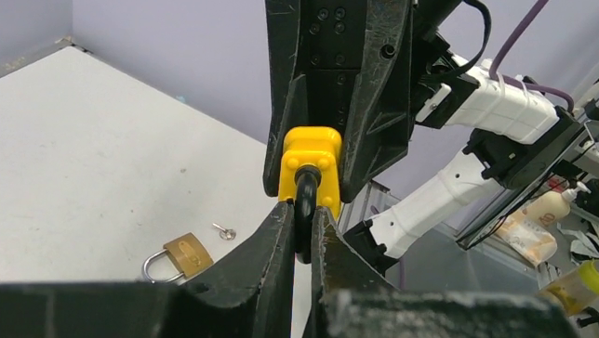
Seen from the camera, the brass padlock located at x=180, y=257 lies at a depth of 0.634 meters.
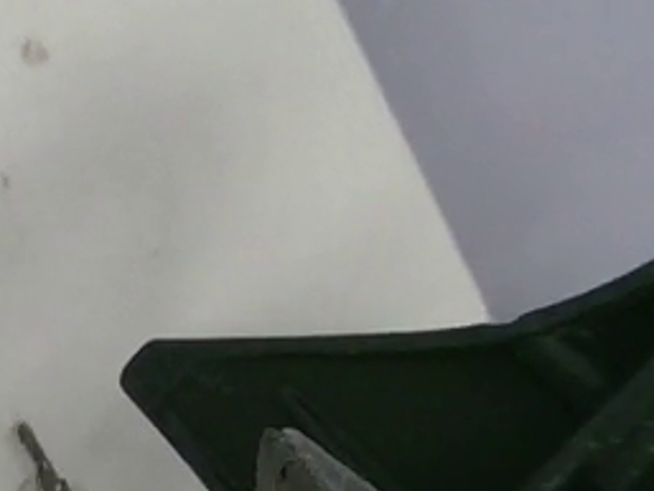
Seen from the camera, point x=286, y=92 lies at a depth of 0.487 meters.
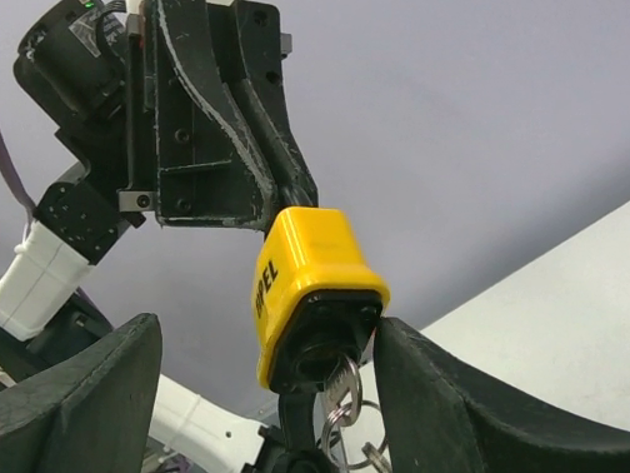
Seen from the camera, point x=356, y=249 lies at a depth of 0.159 meters.
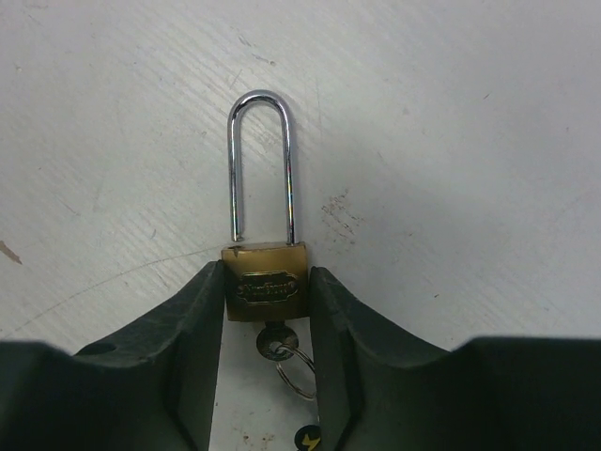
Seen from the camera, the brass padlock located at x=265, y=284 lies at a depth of 0.140 meters.
